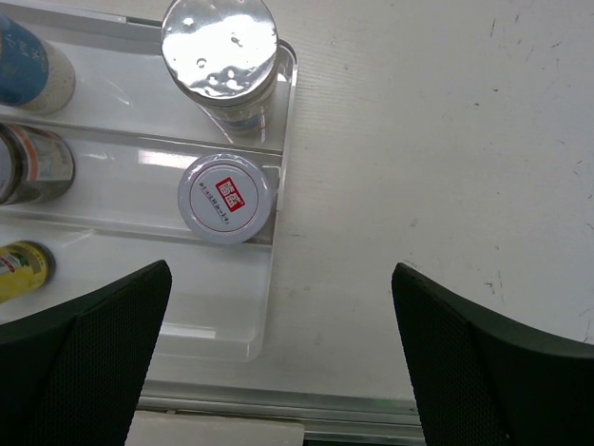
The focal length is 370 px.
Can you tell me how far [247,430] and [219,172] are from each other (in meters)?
0.266

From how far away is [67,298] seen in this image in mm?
335

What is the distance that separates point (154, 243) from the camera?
1.101ft

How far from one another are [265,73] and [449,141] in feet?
0.754

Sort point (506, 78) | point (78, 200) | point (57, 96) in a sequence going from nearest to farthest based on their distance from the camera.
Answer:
point (57, 96)
point (78, 200)
point (506, 78)

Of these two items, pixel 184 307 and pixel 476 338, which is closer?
pixel 476 338

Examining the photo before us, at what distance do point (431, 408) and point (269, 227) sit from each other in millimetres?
247

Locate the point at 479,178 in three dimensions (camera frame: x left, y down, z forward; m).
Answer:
(-0.175, -0.043, 0.356)

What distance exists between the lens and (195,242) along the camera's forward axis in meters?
0.338

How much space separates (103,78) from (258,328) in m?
0.261

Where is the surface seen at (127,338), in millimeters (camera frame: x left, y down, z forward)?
(52, 35, 113)

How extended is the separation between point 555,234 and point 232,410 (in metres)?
0.366

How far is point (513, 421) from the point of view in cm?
6.6

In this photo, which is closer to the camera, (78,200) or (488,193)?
(78,200)

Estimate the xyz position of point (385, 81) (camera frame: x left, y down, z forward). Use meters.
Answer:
(-0.081, -0.129, 0.341)

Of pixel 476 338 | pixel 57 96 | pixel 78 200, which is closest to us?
pixel 476 338

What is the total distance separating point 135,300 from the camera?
0.118 m

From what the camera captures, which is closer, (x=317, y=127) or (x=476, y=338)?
(x=476, y=338)

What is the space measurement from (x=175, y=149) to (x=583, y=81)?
386 mm

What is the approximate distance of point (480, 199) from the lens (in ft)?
1.174

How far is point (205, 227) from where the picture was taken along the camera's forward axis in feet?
0.797

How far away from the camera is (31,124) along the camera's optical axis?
315mm

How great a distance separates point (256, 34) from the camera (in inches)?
7.12
